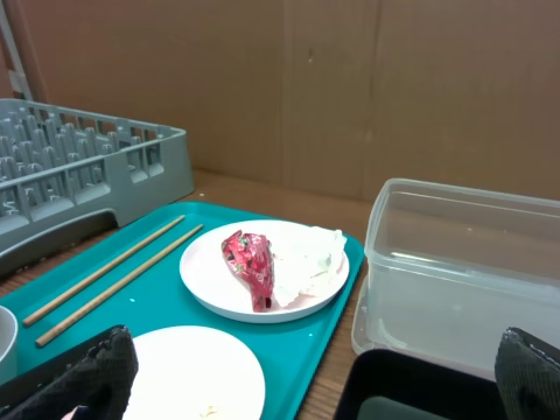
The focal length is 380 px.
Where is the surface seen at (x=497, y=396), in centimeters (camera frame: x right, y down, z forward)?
(15.3, 13.1, 25.2)

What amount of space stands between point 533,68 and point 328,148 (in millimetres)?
311

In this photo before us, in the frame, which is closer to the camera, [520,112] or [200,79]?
[520,112]

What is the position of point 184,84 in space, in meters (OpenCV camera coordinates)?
(-0.172, -0.229, 0.707)

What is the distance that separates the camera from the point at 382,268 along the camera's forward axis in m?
0.290

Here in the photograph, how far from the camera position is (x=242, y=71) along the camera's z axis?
0.643m

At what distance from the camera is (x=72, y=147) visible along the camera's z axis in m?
0.727

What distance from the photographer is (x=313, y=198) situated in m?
0.646

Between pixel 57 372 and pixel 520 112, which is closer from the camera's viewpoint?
pixel 57 372

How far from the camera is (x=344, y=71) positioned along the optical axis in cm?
56.7

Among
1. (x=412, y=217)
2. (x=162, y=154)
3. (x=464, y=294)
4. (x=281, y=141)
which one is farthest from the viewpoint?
(x=281, y=141)

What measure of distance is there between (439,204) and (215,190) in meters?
0.389

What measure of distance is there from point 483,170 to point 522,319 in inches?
12.99

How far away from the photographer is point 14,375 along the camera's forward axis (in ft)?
0.936

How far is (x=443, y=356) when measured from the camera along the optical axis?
306mm

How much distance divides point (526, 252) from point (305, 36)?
43.0 centimetres

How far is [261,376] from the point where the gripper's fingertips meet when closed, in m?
0.180

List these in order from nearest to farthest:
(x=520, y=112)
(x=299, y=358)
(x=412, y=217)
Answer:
1. (x=299, y=358)
2. (x=412, y=217)
3. (x=520, y=112)

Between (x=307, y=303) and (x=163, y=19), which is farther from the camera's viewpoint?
(x=163, y=19)

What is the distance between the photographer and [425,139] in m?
0.554

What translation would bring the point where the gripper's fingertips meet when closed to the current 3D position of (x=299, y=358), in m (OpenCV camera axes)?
(0.009, 0.094, 0.232)

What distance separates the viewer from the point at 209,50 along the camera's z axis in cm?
65.6

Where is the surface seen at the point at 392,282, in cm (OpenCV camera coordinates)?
(8.9, 5.8, 29.2)

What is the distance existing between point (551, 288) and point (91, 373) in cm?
47.7

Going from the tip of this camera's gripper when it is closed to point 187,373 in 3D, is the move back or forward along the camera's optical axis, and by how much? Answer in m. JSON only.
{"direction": "forward", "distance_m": 0.196}

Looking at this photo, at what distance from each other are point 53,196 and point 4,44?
72.8 cm

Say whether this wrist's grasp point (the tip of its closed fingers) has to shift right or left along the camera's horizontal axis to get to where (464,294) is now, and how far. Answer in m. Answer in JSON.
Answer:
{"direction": "right", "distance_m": 0.129}
